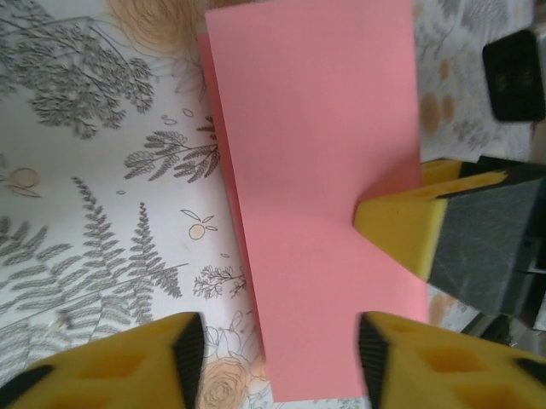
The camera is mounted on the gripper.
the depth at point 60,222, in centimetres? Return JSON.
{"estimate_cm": 12.9}
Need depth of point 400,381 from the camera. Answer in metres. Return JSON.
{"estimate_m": 0.065}
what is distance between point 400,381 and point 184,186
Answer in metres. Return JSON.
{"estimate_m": 0.126}
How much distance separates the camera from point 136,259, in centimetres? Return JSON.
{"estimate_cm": 14.8}
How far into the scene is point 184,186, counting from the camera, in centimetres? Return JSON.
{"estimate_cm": 16.1}
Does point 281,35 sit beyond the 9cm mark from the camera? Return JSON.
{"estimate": true}
